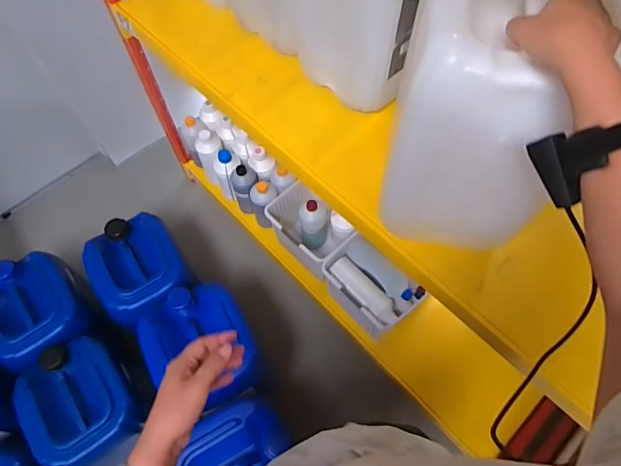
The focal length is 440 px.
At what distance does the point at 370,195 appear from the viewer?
0.81 metres

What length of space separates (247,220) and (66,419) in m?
0.80

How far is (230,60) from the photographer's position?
99.9 cm

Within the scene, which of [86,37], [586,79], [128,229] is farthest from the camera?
[86,37]

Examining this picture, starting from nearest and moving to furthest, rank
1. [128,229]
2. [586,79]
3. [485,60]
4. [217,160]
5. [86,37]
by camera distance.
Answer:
1. [586,79]
2. [485,60]
3. [128,229]
4. [217,160]
5. [86,37]

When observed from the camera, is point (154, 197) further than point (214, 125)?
Yes

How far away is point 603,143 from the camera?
13.76 inches

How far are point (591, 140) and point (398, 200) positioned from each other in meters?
0.30

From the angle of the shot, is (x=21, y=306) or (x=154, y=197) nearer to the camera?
(x=21, y=306)

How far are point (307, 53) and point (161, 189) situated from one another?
132.2 centimetres

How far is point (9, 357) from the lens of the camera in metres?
1.16

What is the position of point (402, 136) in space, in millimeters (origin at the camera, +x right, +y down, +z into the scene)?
(118, -125, 568)

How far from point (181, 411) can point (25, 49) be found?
5.505ft

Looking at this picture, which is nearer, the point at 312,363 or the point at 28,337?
the point at 28,337

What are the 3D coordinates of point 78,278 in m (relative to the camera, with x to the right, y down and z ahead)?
(-0.693, 0.136, 1.323)

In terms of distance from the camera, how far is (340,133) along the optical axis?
0.89 metres

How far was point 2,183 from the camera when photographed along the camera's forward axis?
1726 mm

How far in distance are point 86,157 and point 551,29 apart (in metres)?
1.92

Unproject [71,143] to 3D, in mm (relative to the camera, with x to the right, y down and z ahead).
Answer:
(-999, -373, 1849)

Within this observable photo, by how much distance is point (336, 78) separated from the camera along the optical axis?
0.87 metres

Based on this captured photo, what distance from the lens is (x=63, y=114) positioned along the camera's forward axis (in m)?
1.79

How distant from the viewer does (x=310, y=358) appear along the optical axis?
1.60 metres

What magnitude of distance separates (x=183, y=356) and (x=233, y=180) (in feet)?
3.38
